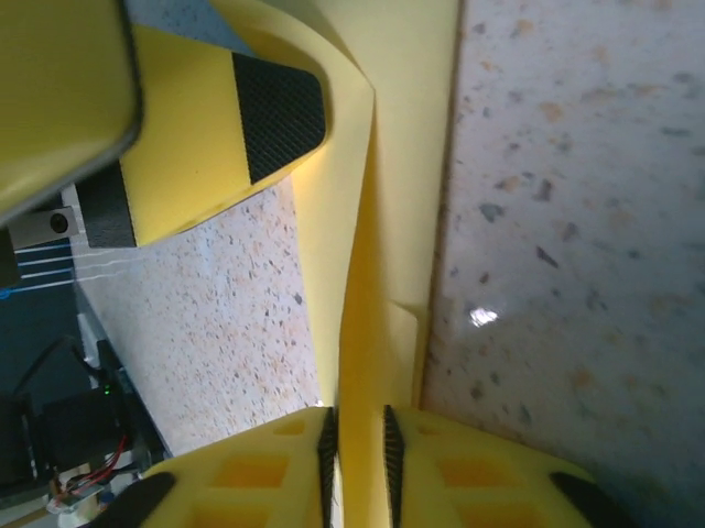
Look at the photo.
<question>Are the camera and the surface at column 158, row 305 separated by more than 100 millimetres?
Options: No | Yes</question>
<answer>Yes</answer>
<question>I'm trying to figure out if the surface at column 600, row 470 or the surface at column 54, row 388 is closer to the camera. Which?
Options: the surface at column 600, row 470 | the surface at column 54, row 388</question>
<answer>the surface at column 600, row 470</answer>
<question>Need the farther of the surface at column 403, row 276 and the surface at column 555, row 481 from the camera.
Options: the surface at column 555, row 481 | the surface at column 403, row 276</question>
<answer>the surface at column 403, row 276</answer>
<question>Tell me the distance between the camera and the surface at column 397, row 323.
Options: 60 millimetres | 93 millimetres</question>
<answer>93 millimetres</answer>
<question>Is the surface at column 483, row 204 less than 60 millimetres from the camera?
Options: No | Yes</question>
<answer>No</answer>
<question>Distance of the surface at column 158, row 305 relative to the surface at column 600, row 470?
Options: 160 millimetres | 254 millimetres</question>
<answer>254 millimetres</answer>
